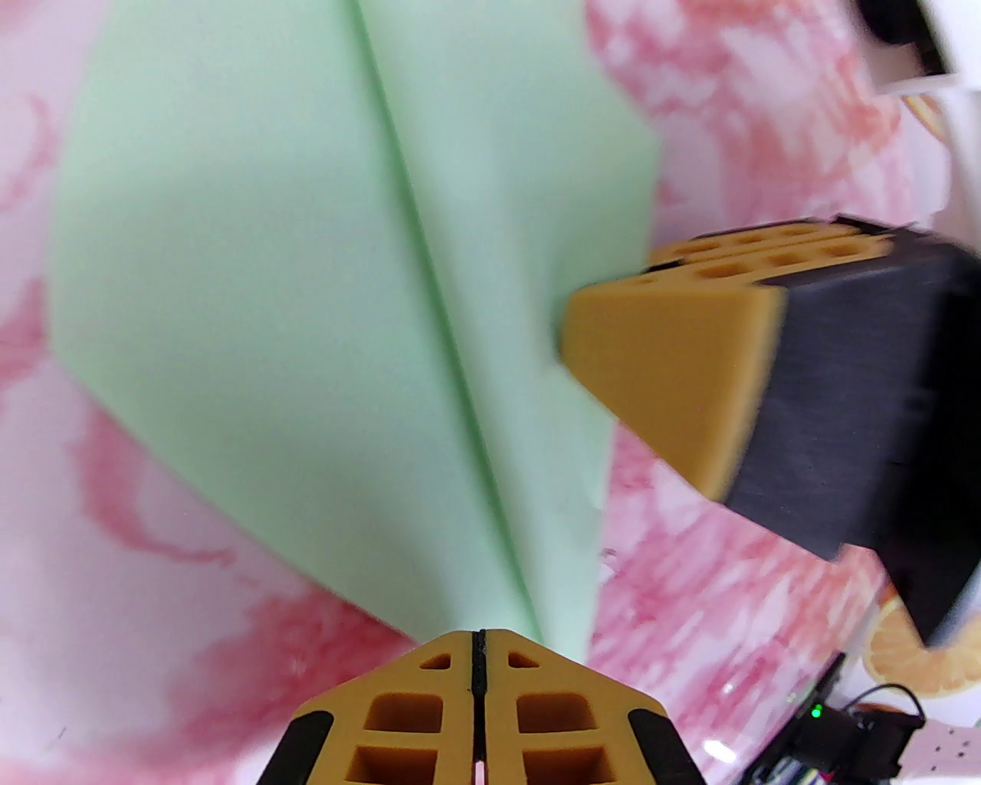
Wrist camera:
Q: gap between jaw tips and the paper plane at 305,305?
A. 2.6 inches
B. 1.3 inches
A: A
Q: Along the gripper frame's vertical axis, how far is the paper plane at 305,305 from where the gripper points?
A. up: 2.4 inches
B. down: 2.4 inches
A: A
